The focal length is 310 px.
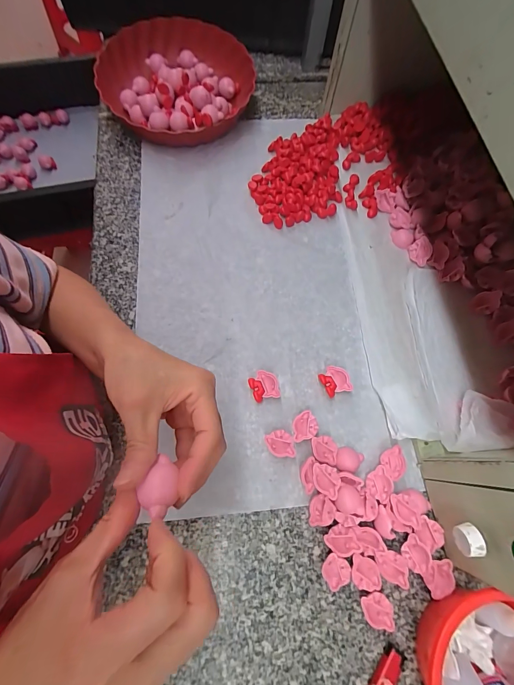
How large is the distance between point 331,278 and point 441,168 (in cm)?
22.8

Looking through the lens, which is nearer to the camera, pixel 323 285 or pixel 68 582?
pixel 68 582

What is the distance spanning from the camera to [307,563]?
335 mm

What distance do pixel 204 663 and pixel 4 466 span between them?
27.1 cm

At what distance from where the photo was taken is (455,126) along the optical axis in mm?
474

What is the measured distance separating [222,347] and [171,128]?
0.339 metres

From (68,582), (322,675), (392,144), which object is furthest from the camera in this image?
(392,144)

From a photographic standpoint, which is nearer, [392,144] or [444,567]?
[444,567]

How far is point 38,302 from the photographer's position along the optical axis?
29.6cm

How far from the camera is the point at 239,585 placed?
0.325 meters

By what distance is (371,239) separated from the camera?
0.456 metres

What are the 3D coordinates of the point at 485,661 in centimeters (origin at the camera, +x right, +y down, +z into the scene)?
(21.2, 29.7, 29.2)

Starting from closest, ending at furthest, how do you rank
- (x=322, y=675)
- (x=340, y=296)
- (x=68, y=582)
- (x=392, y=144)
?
(x=68, y=582)
(x=322, y=675)
(x=340, y=296)
(x=392, y=144)

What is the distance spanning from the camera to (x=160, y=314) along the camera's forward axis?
417mm

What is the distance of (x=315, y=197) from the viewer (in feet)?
1.556

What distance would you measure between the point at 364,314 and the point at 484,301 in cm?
15.5

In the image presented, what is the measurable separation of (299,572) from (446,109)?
2.150 ft

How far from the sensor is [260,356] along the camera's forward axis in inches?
15.91

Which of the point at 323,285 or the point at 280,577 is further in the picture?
the point at 323,285

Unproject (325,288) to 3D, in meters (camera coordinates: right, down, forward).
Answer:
(0.096, -0.077, 0.443)

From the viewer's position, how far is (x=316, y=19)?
1.788ft

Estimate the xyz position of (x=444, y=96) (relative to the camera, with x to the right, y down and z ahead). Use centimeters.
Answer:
(28.2, -36.9, 47.2)

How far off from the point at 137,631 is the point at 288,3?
828 mm
